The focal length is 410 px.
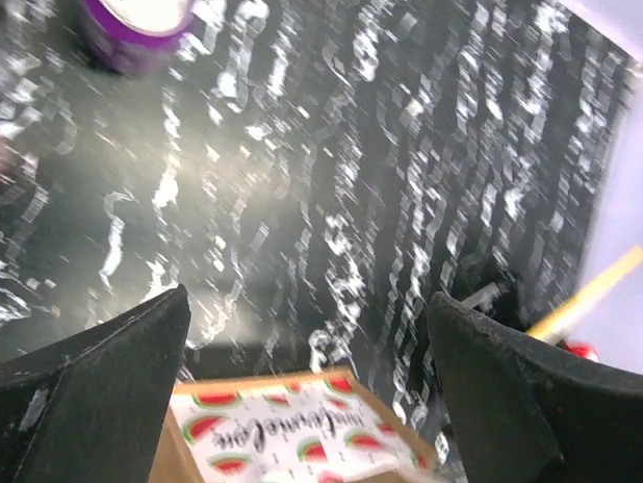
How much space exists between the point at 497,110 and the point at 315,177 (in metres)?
0.294

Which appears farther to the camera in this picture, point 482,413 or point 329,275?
point 329,275

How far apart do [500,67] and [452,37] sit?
96 millimetres

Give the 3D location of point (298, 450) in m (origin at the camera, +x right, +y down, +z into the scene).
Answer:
(-0.019, 0.169, 0.327)

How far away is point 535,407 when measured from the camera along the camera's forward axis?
0.248 ft

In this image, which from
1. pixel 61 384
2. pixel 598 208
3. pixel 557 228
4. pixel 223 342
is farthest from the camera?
pixel 598 208

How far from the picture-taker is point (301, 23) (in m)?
0.392

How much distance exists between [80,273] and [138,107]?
14.5 cm

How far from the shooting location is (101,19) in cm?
22.6

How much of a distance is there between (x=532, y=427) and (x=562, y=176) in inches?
26.96

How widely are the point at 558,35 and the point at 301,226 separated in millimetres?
486

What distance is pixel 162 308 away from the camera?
0.122 metres

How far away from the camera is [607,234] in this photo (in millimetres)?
758

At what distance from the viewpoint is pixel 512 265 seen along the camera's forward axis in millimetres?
624

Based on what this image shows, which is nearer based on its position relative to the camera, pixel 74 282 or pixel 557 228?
pixel 74 282

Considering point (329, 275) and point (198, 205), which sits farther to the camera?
point (329, 275)

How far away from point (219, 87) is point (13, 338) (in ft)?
0.876

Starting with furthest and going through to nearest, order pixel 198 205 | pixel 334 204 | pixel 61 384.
1. pixel 334 204
2. pixel 198 205
3. pixel 61 384

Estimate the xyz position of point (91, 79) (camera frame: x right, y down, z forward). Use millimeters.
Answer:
(-180, -126, 311)

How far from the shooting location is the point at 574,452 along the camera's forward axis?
0.065 m

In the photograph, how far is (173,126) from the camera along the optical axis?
0.348 metres

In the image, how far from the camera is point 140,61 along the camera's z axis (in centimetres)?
28.0

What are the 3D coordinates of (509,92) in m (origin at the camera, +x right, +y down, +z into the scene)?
(0.255, -0.203, 0.558)
